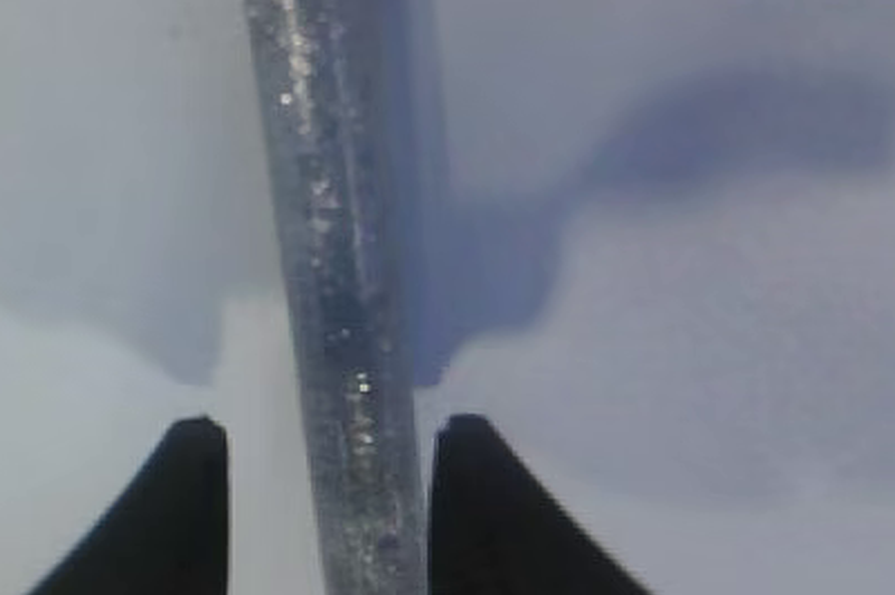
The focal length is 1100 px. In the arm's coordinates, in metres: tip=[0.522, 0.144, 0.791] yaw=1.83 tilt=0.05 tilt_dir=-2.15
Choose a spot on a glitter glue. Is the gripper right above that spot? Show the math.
Glitter glue: at (341, 379)
Going straight down, the gripper lands at: (331, 428)
Gap right in the picture ≈ 0.001 m
Gap up in the picture ≈ 0.006 m
Picture right, in the arm's axes = (cos(yaw), sin(yaw)) = (cos(1.83), sin(1.83)) = (-0.256, 0.967)
Picture up, in the arm's axes = (-sin(yaw), cos(yaw)) = (-0.967, -0.256)
Move = gap right × picture right + gap up × picture up = 0.001 × (-0.256, 0.967) + 0.006 × (-0.967, -0.256) = (-0.006, -0.001) m
Target = tip + move = (0.522, 0.144) + (-0.006, -0.001) = (0.516, 0.143) m
Distance to move = √((-0.006)² + (-0.001)²) = 0.006 m
Lined up (within 0.02 m)? 0.006 < 0.02, so yes
